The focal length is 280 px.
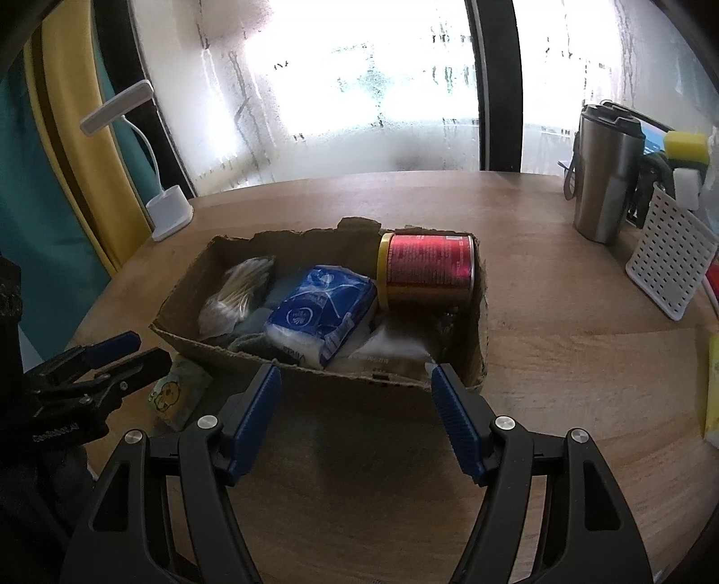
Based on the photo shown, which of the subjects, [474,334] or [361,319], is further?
[361,319]

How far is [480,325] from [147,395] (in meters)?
0.318

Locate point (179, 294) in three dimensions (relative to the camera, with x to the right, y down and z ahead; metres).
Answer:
(-0.169, -0.001, 0.229)

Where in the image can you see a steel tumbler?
[605, 175]

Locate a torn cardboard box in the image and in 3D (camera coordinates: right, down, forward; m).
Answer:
[315, 375], at (-0.021, 0.043, 0.142)

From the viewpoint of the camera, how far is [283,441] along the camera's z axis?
181mm

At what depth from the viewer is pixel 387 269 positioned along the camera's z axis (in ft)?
0.577

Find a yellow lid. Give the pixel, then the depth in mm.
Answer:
[383,270], 176 mm

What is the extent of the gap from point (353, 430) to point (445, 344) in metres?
0.088

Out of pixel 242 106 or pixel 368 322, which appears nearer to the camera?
pixel 368 322

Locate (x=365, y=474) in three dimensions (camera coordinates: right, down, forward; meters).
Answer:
(0.006, 0.119, 0.156)

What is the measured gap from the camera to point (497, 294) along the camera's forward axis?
238mm

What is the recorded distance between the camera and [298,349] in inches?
6.91

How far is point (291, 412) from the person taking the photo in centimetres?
19.6

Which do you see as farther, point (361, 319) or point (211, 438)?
point (361, 319)

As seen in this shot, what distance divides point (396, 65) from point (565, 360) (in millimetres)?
515

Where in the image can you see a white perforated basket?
(670, 265)

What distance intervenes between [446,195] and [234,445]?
40.5 cm

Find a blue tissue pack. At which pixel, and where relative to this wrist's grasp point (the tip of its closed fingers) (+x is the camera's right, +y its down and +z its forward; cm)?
[321, 310], offset (-2.4, -2.6, 5.8)

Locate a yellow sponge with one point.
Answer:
(685,144)

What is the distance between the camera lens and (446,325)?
18.0cm

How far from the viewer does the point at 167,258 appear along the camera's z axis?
1.357ft

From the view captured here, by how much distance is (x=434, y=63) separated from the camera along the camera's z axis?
352 mm
